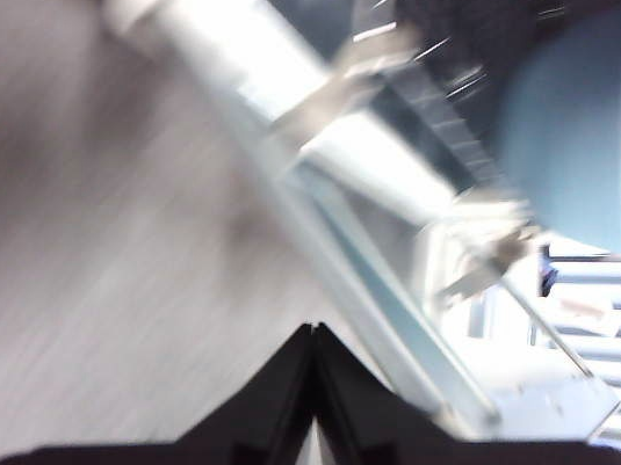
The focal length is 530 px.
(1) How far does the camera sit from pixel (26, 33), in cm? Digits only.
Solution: 17.6
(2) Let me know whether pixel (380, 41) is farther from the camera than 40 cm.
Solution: no
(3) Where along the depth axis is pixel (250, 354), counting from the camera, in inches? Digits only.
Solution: 10.7
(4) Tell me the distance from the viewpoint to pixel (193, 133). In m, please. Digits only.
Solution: 0.240
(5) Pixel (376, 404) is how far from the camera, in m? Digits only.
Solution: 0.089
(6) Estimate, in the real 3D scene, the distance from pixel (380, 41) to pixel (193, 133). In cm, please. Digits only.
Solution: 9.8
